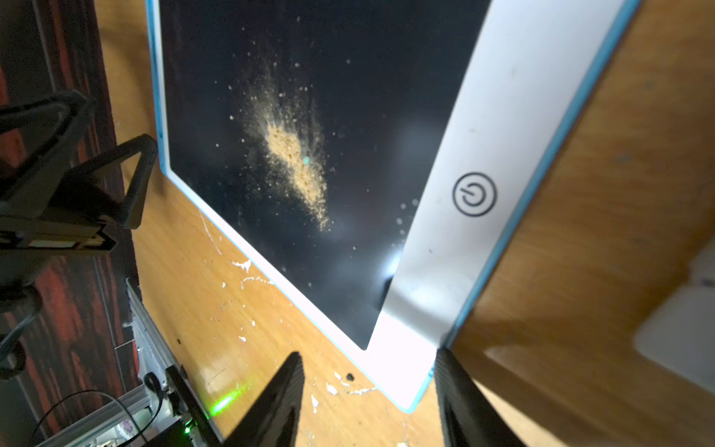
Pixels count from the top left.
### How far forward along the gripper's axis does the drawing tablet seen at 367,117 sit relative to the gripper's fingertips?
4.0 cm.

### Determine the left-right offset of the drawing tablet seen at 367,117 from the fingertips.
0.2 cm right.

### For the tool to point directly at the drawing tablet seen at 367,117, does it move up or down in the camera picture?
Up.

